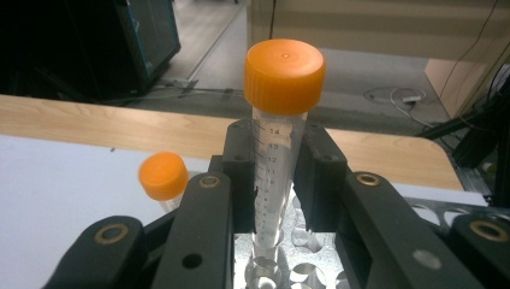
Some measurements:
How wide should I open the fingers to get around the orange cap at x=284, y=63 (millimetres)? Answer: Probably around 18 millimetres.
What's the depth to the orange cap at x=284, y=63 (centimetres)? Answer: That's 5.9 centimetres.
